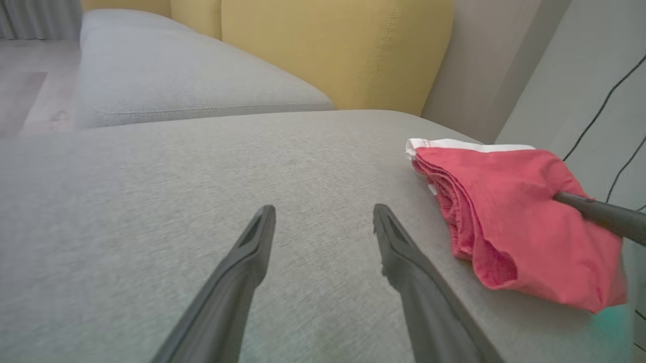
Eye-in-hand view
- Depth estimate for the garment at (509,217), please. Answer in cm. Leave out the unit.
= 18.0
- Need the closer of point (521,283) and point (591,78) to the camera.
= point (521,283)
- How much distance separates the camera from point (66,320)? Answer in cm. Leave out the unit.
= 10.1
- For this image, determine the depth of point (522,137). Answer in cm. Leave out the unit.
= 83.8
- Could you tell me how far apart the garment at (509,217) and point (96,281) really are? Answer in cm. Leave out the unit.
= 26.0
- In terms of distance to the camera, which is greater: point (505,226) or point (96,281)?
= point (505,226)
